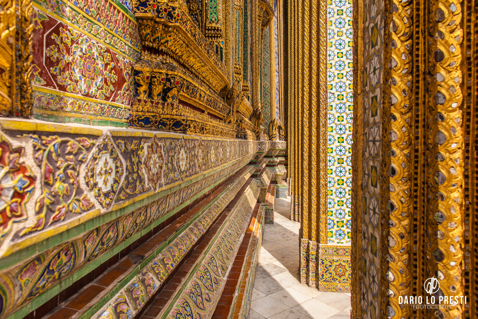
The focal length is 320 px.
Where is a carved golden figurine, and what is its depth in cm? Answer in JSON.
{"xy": [142, 84], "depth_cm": 243.6}
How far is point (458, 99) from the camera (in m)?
1.483
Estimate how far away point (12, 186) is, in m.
1.040
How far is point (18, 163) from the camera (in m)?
1.061
